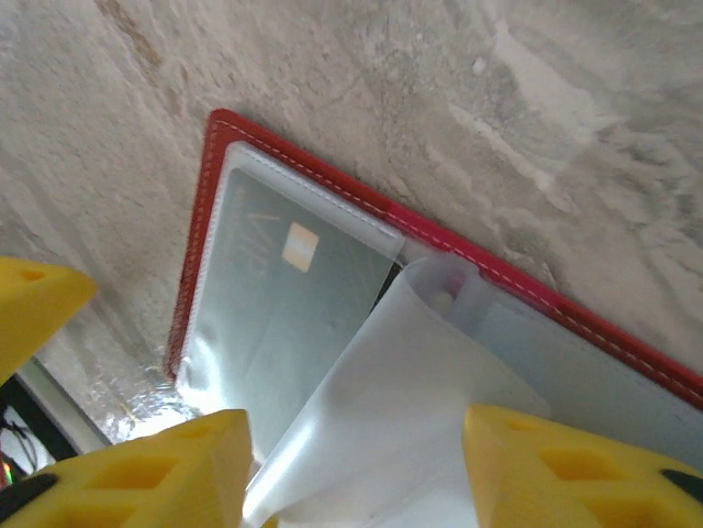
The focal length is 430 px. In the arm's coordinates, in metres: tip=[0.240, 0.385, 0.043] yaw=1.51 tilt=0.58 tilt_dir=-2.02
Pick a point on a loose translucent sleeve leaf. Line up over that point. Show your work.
Loose translucent sleeve leaf: pixel (395, 407)
Spot straight below the gripper: (378, 406)
Offset right in the picture ≈ 0.003 m
Offset up in the picture ≈ 0.000 m
Picture right, in the arm's axes = (cos(yaw), sin(yaw)) = (cos(1.51), sin(1.51)) = (0.061, 0.998)
Picture up, in the arm's axes = (-sin(yaw), cos(yaw)) = (-0.998, 0.061)
Move = offset right × picture right + offset up × picture up = 0.003 × (0.061, 0.998) + 0.000 × (-0.998, 0.061) = (0.000, 0.003) m
Target = tip + move = (0.240, 0.385) + (0.000, 0.003) = (0.240, 0.388) m
Length of the move = √(0.000² + 0.003²) = 0.003 m
Already lined up (within 0.02 m)? 0.003 < 0.02, so yes
